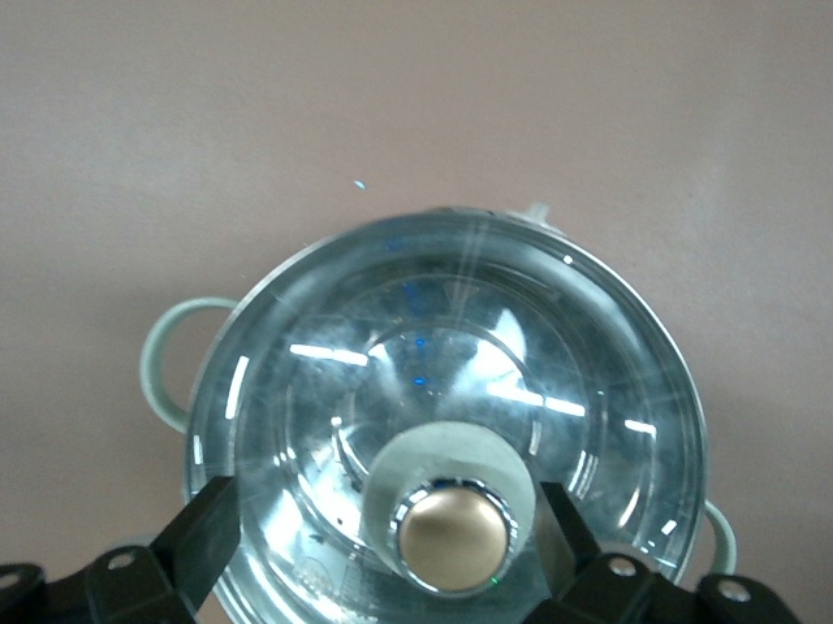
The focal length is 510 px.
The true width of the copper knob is 34 millimetres.
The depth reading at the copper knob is 162 millimetres.
